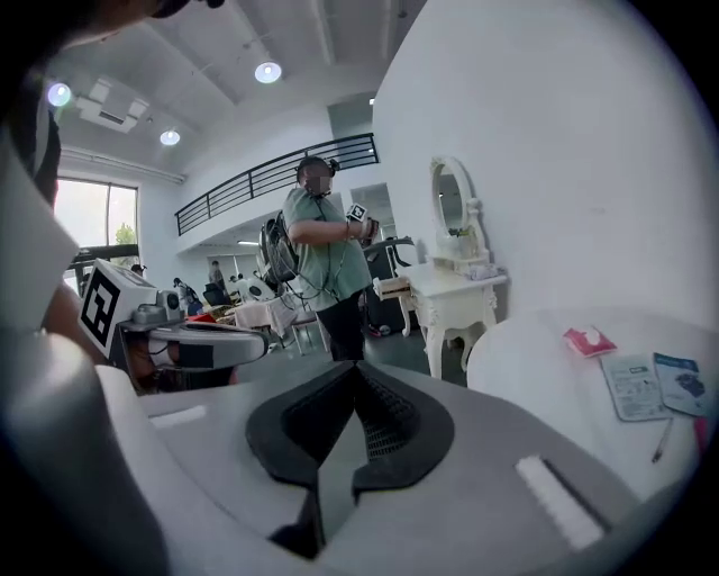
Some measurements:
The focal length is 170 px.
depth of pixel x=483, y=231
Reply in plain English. Its depth is about 32.7 inches.
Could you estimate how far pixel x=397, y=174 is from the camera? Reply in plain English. Approximately 87.0 inches.
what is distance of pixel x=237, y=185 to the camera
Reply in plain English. Depth: 131.4 inches.
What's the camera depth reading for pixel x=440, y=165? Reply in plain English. 38.9 inches.
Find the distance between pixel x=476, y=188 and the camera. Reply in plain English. Close to 30.6 inches.
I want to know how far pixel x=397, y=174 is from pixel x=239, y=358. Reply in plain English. Close to 107.9 inches.
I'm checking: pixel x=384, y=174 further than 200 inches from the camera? No.
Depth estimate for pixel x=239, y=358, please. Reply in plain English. About 5.1 inches from the camera.
